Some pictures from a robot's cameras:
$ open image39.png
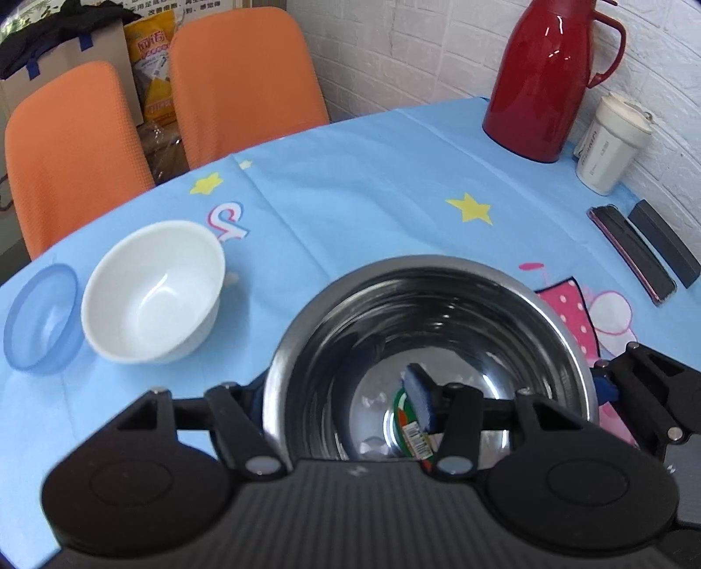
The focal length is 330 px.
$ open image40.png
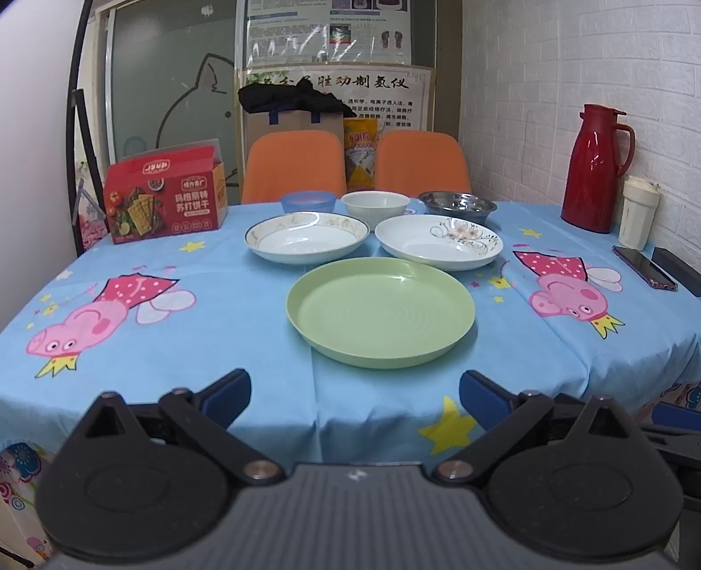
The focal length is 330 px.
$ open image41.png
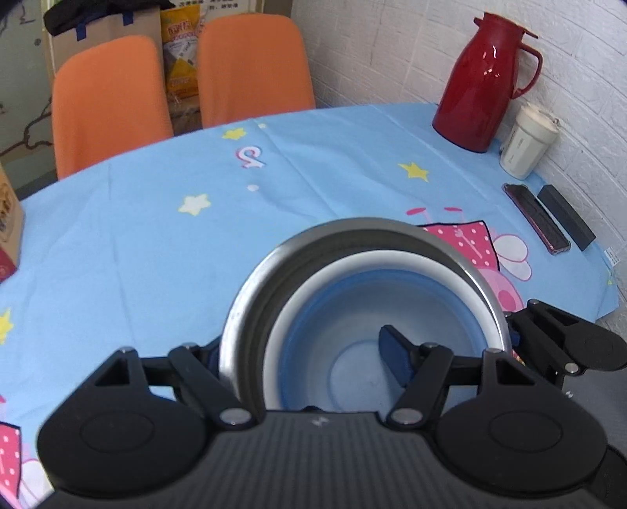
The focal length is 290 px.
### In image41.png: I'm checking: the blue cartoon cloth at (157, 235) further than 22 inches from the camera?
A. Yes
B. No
B

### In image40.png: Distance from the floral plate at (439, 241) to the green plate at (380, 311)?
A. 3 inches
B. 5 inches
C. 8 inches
C

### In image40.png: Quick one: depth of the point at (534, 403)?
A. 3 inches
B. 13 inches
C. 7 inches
A

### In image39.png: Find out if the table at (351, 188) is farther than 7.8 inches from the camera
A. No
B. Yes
B

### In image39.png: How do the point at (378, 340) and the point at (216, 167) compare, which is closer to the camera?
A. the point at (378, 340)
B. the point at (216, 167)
A

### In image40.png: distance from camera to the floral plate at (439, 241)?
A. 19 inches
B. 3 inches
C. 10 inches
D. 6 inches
A

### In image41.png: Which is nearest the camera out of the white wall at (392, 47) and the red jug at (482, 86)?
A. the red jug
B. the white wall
A

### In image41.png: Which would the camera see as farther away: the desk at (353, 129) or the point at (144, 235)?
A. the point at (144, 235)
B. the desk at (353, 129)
B

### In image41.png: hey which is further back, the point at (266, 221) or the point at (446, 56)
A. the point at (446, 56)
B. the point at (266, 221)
A

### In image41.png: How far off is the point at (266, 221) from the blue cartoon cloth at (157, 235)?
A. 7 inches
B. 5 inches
B

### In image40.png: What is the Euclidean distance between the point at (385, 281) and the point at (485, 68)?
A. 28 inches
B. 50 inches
B

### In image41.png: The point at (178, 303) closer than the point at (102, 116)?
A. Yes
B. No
A

